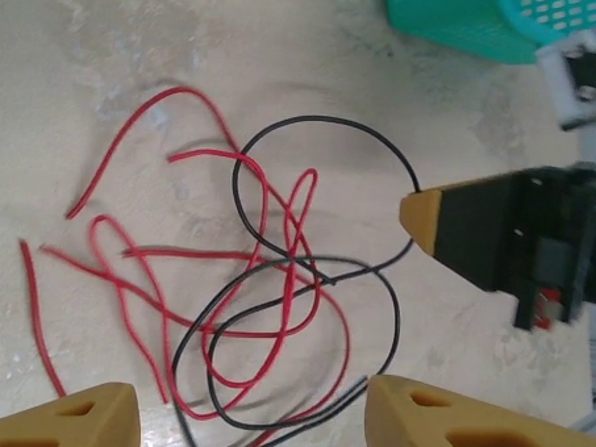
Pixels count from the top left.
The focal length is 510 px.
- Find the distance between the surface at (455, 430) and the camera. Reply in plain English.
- The surface at (455, 430) sits about 7.4 centimetres away.
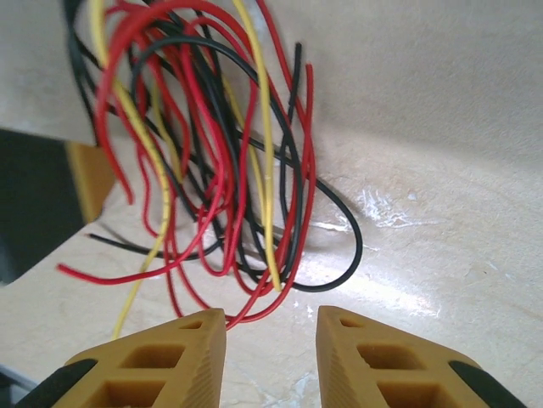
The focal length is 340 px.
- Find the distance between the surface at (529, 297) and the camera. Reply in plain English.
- The surface at (529, 297) sits about 15.6 centimetres away.
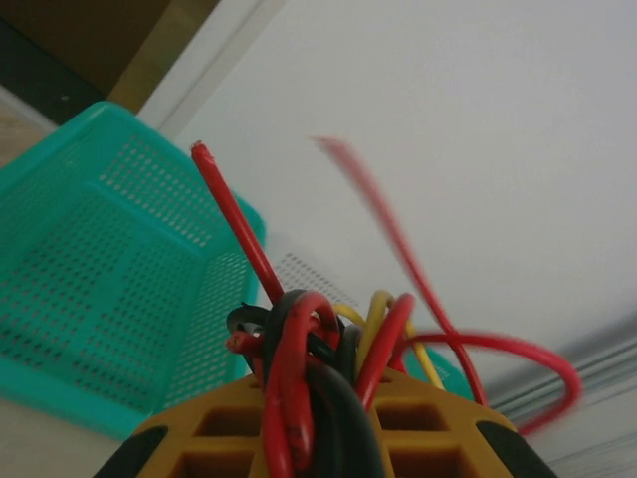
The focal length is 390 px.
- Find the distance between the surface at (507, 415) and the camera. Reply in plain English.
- The surface at (507, 415) sits about 89.7 centimetres away.
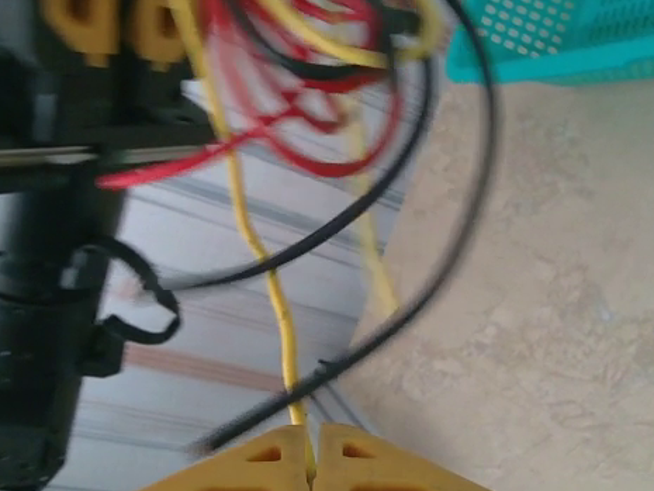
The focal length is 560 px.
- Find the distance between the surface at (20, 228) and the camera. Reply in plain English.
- The surface at (20, 228) sits about 18.2 centimetres away.
